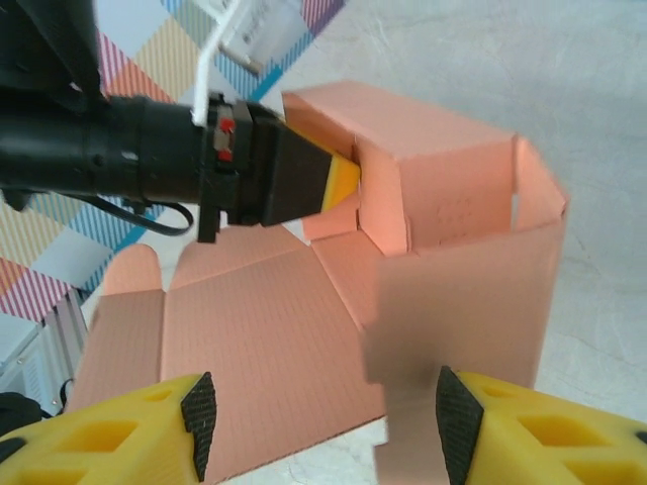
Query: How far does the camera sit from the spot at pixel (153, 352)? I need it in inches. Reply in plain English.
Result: The spot at pixel (153, 352) is at a depth of 8.2 inches.
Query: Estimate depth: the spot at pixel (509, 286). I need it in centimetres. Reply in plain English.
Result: The spot at pixel (509, 286) sits 9.4 centimetres from the camera.
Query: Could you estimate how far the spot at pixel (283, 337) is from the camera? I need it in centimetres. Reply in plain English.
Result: Looking through the camera, the spot at pixel (283, 337) is about 20.0 centimetres away.
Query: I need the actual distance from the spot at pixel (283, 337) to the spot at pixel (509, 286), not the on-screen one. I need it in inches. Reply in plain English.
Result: The vector from the spot at pixel (283, 337) to the spot at pixel (509, 286) has a length of 5.1 inches.
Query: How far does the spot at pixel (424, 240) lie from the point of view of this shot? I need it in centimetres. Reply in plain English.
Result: Looking through the camera, the spot at pixel (424, 240) is about 11.8 centimetres away.
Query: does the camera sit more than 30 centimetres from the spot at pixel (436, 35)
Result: yes
